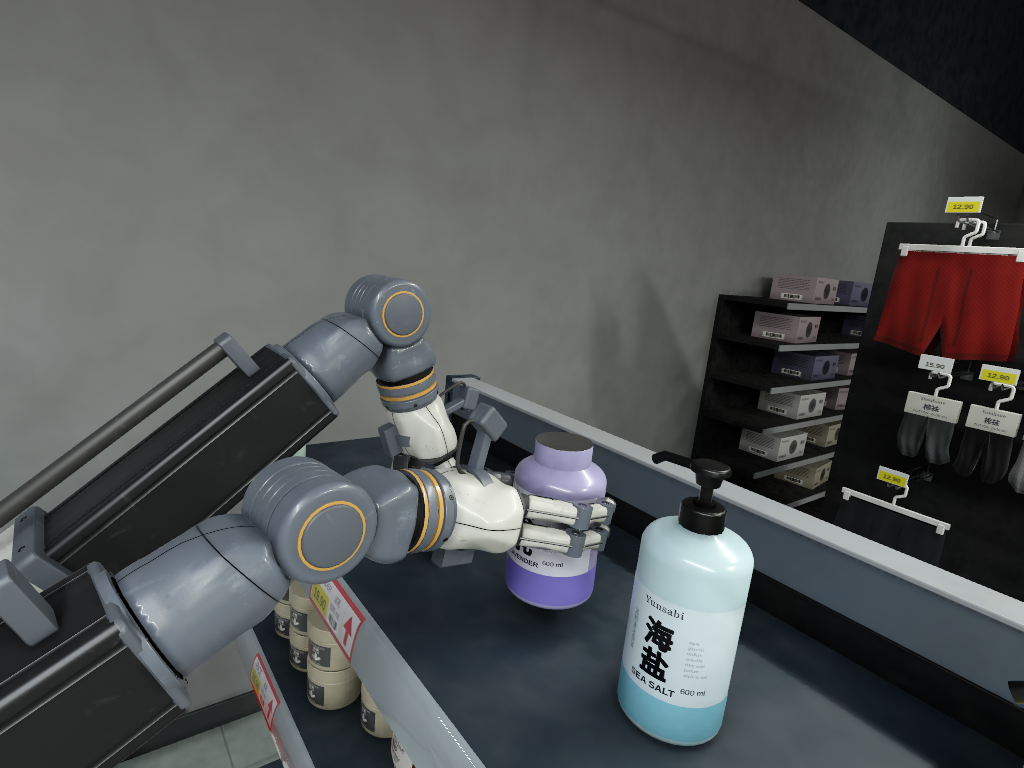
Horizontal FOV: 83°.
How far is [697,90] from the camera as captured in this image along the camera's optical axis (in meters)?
2.680

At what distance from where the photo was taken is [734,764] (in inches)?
16.14

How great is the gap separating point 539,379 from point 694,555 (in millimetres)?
2118

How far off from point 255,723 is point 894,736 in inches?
85.03

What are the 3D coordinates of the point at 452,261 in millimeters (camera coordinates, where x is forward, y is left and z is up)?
(2121, 218, 449)

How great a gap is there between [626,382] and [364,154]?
5.311 feet

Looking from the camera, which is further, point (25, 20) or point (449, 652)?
point (25, 20)

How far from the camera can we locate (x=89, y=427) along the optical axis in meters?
1.573

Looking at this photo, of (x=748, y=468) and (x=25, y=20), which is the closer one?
(x=25, y=20)

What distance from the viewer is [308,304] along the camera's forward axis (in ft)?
6.058

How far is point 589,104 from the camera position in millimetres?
2328

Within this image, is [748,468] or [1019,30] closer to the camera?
[748,468]

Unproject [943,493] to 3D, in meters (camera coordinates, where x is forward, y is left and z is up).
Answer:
(1.649, -1.230, -0.312)

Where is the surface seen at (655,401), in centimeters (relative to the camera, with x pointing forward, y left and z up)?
(302.8, -75.1, -9.2)

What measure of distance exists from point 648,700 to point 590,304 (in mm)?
2258

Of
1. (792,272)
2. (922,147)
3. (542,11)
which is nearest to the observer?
(542,11)

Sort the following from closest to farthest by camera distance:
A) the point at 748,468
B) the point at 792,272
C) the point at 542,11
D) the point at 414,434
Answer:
the point at 414,434
the point at 542,11
the point at 748,468
the point at 792,272

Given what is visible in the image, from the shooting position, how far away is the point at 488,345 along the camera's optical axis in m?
2.305

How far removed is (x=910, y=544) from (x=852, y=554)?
1271 mm

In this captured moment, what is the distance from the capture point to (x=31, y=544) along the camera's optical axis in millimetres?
400

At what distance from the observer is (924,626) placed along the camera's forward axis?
0.491 metres

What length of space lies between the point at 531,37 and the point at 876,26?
8.725ft

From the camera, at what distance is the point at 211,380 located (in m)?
1.728
